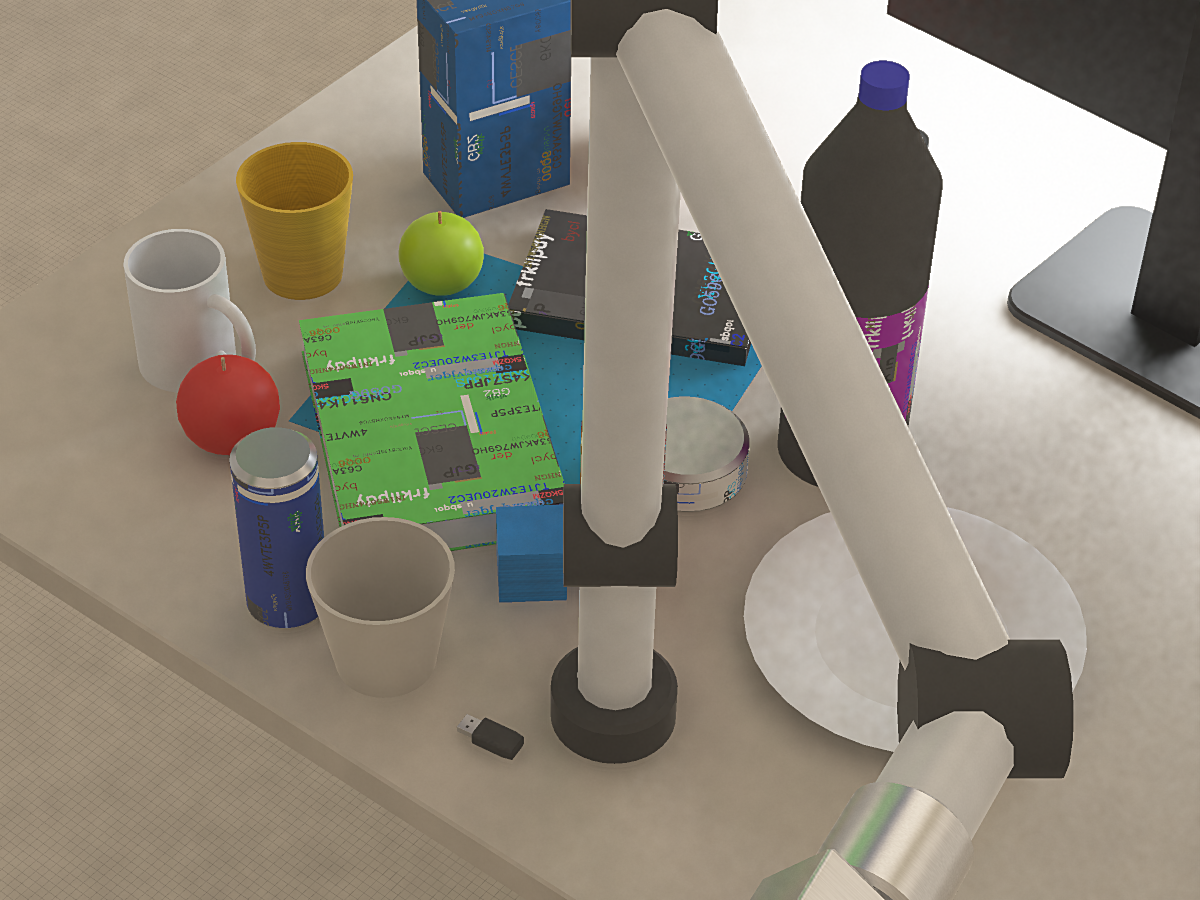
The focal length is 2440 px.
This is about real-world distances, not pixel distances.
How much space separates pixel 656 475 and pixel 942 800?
401 millimetres

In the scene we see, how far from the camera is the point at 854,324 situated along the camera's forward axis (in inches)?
41.19

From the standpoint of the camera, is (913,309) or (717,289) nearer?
(913,309)

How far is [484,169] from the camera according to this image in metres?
1.841

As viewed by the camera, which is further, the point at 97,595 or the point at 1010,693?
the point at 97,595

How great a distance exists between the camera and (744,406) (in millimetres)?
1715

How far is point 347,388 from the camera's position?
5.497ft

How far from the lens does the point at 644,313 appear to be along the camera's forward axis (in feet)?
4.008

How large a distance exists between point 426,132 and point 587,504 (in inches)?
23.37

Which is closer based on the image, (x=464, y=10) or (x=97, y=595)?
(x=97, y=595)

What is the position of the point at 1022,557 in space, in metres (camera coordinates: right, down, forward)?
(0.276, 0.070, 1.592)

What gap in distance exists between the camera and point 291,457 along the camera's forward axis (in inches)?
58.10

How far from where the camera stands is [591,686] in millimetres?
1459

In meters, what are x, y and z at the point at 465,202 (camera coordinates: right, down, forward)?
(-0.102, -0.188, 1.853)

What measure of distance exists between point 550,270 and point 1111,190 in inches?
17.95

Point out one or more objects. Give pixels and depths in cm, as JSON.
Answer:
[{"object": "can", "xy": [277, 523], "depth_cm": 148.3}, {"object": "cup", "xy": [382, 588], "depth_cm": 154.0}]

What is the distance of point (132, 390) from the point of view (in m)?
1.715

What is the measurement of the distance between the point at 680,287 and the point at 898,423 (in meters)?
0.755
